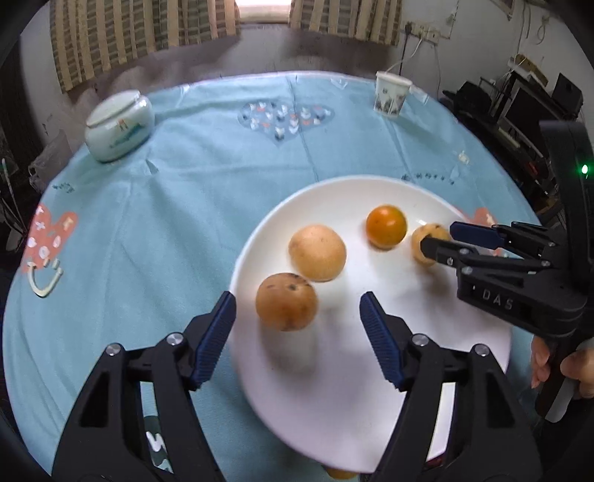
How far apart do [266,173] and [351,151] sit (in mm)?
125

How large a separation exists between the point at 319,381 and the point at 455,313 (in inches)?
5.55

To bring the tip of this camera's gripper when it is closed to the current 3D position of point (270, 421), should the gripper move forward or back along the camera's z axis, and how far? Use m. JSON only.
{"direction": "back", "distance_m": 0.031}

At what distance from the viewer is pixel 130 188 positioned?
23.6 centimetres

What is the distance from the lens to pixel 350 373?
0.468 feet

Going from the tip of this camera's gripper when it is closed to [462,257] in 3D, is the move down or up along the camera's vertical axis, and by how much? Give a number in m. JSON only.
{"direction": "up", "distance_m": 0.020}

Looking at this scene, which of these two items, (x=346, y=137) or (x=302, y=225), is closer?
(x=302, y=225)

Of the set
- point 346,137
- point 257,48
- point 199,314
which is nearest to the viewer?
point 199,314

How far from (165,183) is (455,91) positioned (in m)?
1.490

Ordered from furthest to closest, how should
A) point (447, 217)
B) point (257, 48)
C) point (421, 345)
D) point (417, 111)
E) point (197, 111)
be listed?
point (257, 48) → point (417, 111) → point (197, 111) → point (447, 217) → point (421, 345)

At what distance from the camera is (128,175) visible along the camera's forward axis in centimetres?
25.0

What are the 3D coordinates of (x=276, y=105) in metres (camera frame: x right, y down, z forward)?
(-0.036, -0.235, 0.365)

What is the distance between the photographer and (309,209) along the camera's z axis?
7.79 inches

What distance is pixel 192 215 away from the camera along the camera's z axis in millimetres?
217

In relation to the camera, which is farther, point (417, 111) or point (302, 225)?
point (417, 111)

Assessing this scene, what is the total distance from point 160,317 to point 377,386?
18.2 centimetres

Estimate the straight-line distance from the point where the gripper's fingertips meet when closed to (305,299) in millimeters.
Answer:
13

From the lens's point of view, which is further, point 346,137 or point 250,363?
point 346,137

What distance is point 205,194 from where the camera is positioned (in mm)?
236

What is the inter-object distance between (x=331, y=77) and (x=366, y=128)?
0.820 feet

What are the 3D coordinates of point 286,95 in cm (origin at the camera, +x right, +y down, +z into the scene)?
(-2.0, -27.2, 38.6)

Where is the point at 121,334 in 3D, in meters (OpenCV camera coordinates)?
(-0.155, 0.088, 0.142)

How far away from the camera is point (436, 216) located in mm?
209

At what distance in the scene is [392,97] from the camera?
34.4 cm

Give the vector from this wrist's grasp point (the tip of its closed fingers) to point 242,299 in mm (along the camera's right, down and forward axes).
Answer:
(-36, 8, 16)

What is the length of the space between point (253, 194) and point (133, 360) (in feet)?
0.662

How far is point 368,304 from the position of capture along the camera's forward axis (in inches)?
3.99
